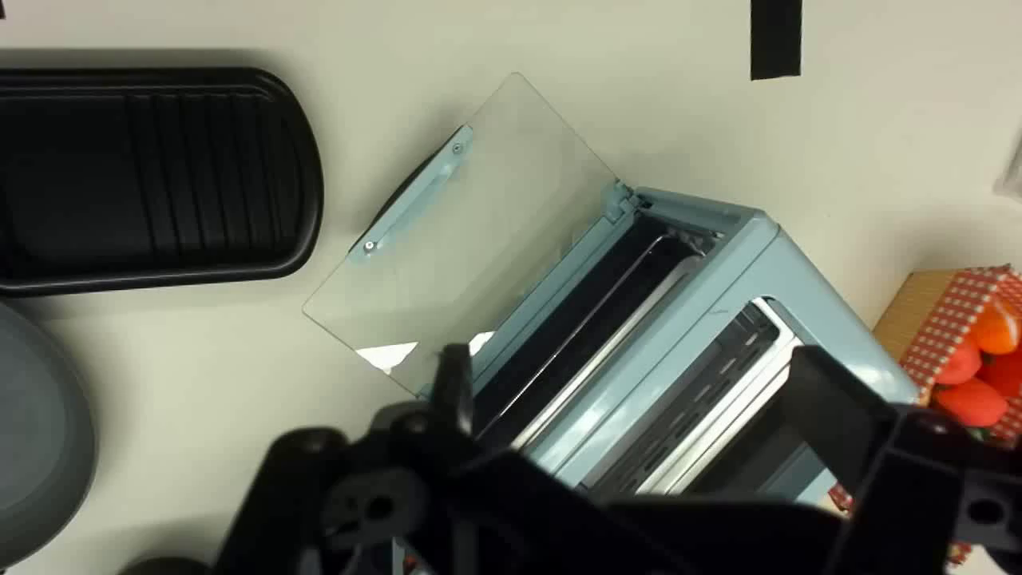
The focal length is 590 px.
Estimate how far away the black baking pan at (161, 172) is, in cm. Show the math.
Physical span ≈ 15.3 cm
Edges: (159, 69), (162, 285)
Span in pixels = √((162 − 159)² + (285 − 69)²) = 216 px
Distance = focal length × physical span / span in pixels = 590 × 15.3 / 216 = 41.8 cm
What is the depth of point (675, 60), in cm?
49.9
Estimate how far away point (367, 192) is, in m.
0.47
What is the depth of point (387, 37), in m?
0.45
